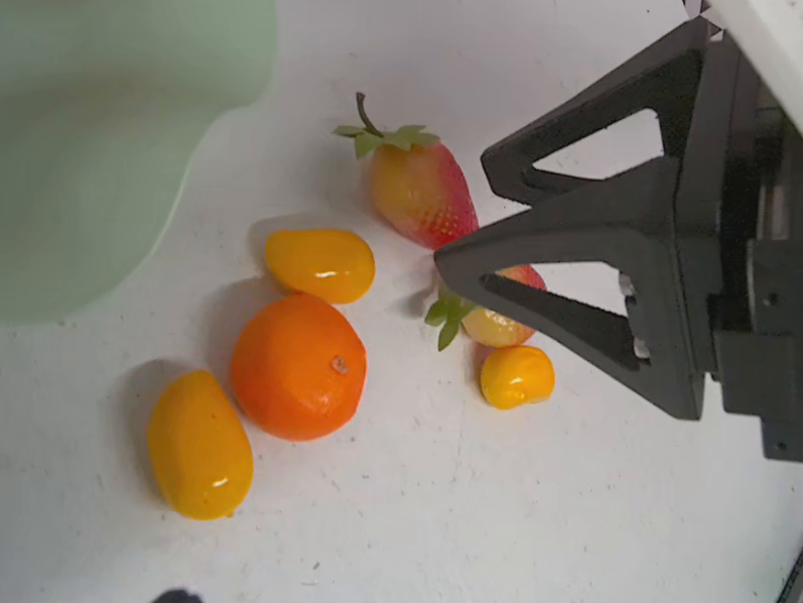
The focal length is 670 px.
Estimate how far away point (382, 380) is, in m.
0.25
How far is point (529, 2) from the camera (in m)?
0.42
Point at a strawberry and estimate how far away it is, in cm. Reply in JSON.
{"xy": [419, 189], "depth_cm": 26.1}
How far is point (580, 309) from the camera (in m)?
0.18
